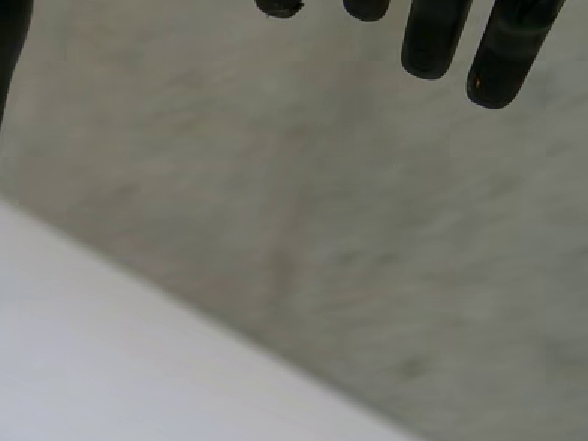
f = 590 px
- Range to point (460, 422)? Answer in cm.
- 66.1 cm
- Is point (127, 24) or is point (473, 361) the farther one from the camera?
- point (127, 24)
- Is the distance from the camera to point (326, 65) smaller than the distance from the camera to point (572, 106)? Reply YES or NO.
- NO
- What is the Euclidean distance between point (127, 24) and point (460, 422)? Answer in cm.
- 65.3 cm
